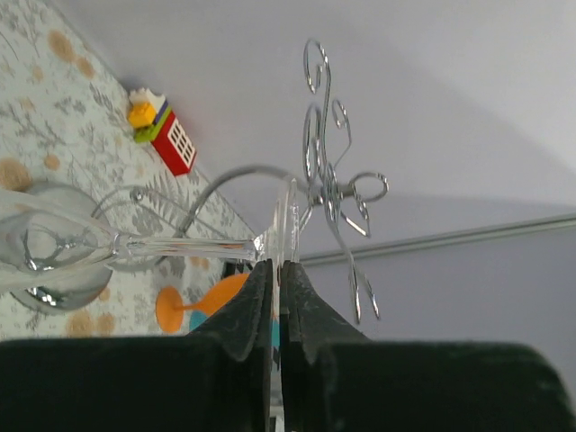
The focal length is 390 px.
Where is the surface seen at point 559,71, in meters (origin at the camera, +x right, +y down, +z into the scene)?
(0.444, -0.236, 0.629)

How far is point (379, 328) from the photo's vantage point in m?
1.067

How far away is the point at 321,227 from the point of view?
105.8 cm

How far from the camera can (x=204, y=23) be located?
1.789 ft

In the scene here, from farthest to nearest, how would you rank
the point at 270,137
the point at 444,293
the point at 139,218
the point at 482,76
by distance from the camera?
1. the point at 444,293
2. the point at 270,137
3. the point at 482,76
4. the point at 139,218

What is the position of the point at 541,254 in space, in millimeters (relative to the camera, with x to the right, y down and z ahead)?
(671, 101, 1015)

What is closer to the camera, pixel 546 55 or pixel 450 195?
pixel 546 55

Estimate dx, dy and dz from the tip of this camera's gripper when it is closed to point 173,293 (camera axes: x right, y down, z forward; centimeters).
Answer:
(-18.6, 10.7, 48.3)

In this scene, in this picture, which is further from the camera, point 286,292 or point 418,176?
point 418,176

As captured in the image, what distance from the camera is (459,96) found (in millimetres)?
671

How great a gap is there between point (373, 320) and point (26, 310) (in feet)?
2.895

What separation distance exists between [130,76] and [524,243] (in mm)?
1033

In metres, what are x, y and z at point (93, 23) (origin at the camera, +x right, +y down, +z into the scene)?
(-0.274, -0.270, 0.541)

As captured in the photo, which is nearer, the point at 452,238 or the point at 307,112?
the point at 307,112

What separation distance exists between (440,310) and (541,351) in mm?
241

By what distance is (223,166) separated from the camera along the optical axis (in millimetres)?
820

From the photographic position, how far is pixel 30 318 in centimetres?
39.0

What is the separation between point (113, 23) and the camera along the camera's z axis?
54.2 cm

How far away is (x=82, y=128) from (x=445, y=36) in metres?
0.528

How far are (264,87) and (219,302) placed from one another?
35.5cm

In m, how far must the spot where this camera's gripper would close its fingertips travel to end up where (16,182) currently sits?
0.385

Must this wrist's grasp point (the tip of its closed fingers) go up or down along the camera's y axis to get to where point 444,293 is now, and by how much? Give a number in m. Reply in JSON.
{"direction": "down", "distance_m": 0.193}

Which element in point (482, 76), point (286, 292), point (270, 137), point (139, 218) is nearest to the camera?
point (286, 292)

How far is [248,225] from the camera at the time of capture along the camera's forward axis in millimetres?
1017

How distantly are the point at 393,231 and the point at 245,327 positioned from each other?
1053mm

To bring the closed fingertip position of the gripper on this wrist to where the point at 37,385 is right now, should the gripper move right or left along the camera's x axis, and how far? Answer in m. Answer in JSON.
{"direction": "left", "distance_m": 0.018}

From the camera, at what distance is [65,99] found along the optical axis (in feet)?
1.606
